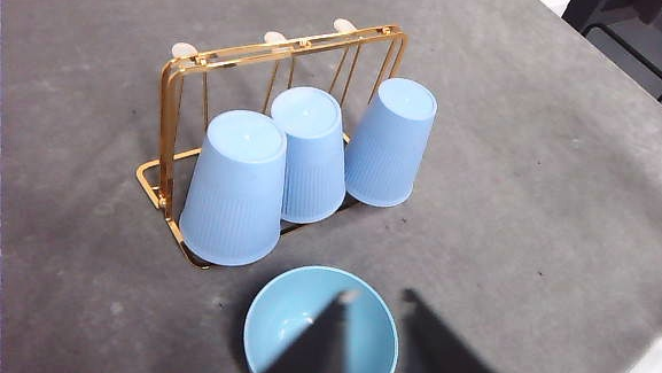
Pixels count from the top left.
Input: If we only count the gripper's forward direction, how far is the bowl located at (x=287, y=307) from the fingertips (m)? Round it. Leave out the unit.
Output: 0.27
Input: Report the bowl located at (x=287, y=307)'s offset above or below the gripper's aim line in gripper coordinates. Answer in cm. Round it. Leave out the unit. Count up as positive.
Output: -18
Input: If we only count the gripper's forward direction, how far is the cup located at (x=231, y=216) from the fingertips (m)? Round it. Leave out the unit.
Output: 0.25
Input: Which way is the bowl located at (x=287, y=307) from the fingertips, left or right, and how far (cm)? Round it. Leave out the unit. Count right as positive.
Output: -7
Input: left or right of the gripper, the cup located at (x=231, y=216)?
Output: left
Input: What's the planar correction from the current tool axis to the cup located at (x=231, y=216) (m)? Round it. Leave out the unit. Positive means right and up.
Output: -0.11, -0.09
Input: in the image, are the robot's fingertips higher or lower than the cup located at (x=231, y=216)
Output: lower
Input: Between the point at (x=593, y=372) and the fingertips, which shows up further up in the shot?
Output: the fingertips
